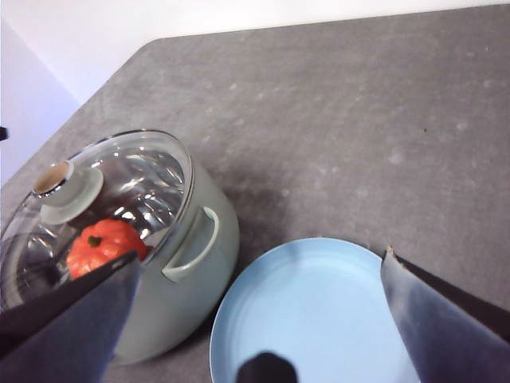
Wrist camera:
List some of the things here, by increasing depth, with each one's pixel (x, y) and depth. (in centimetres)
light blue plate: [318, 305]; 36.8 cm
glass pot lid: [142, 179]; 45.7 cm

